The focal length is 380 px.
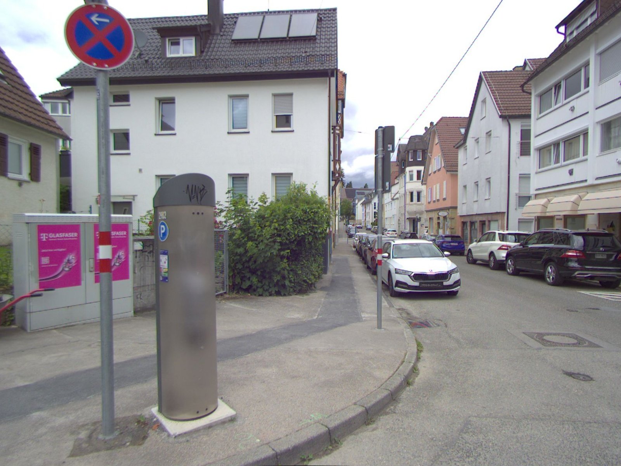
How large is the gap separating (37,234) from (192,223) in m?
3.41

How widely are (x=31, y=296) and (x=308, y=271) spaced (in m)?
6.21

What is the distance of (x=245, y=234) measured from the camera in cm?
942

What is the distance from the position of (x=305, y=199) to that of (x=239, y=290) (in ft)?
11.2

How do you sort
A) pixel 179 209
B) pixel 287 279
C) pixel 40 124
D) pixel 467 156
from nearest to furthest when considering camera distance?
pixel 179 209, pixel 287 279, pixel 40 124, pixel 467 156

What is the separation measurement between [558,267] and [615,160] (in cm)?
618

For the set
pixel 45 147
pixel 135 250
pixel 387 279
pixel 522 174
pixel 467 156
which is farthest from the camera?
pixel 467 156

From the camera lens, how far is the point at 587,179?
52.4 feet

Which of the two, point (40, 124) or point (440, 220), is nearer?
point (40, 124)

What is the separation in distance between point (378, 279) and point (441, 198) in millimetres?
29863

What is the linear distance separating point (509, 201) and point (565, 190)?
777 cm

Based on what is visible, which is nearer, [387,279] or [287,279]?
[287,279]

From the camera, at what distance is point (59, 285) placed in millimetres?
5155

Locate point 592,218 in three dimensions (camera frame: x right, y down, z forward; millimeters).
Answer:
(11819, -600, 16124)

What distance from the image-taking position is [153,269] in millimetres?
2938

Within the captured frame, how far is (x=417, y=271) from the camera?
974 cm

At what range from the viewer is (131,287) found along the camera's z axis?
19.9ft

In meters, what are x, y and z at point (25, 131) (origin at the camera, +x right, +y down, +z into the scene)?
(-8.66, -2.94, 11.55)

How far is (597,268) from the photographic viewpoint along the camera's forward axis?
11.4 meters

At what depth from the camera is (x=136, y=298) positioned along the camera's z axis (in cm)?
621

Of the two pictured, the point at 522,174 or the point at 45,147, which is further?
the point at 522,174

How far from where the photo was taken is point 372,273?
14972 millimetres

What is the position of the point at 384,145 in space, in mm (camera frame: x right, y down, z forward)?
(1223, -1391, 6318)
